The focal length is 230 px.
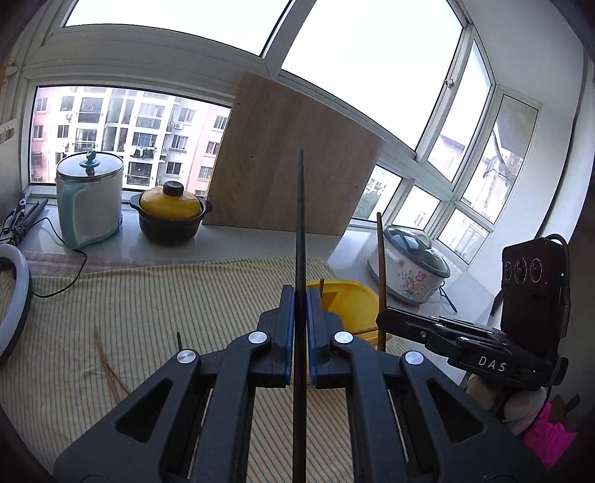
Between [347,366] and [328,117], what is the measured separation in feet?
2.17

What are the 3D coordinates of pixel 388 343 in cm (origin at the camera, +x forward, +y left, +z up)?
(45.4, -20.4, -24.7)

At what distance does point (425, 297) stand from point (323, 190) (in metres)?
0.47

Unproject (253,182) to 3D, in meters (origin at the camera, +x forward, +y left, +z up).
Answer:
(0.600, 0.120, 0.140)

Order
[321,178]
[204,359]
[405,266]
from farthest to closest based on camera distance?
[321,178] → [405,266] → [204,359]

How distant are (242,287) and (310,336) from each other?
38.7cm

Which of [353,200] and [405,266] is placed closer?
[405,266]

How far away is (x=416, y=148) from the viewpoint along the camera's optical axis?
1.05 metres

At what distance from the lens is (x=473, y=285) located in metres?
1.15

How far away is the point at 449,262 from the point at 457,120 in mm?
981

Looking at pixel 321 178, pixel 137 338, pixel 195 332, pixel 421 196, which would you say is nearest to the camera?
pixel 137 338

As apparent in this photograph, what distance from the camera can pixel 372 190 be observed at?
1058mm

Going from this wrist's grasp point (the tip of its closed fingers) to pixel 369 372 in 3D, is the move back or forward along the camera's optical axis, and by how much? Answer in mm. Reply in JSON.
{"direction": "back", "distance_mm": 70}

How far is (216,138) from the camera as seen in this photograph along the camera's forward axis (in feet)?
1.89

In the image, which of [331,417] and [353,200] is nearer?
[331,417]

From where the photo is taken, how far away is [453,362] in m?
0.10

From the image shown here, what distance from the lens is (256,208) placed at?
2.130 feet

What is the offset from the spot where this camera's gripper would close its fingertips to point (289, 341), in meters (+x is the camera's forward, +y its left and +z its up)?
(-0.052, 0.003, -0.005)

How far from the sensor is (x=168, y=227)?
419 mm

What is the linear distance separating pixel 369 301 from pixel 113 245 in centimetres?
51.3

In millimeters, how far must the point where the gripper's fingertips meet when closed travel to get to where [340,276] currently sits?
530

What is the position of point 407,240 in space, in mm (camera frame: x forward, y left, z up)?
(662, -339, -19)

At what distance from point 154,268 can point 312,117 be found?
541 millimetres

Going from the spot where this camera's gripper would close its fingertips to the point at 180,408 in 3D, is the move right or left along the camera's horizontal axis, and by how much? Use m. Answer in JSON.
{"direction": "left", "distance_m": 0.032}

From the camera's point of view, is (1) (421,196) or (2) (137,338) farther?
(1) (421,196)

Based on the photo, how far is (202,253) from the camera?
1.593ft

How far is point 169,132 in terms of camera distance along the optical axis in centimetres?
50.0
